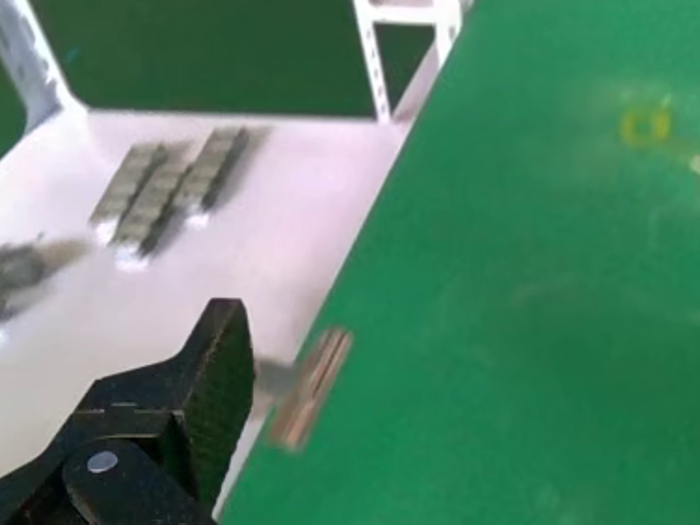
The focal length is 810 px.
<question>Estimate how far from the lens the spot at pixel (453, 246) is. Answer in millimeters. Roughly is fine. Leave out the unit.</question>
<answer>469</answer>
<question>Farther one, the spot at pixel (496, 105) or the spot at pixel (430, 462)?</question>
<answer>spot at pixel (496, 105)</answer>
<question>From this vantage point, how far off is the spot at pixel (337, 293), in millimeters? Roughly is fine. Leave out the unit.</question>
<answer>457</answer>
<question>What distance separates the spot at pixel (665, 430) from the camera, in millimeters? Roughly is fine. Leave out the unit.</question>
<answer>354</answer>
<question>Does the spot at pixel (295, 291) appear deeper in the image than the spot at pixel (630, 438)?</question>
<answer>yes</answer>
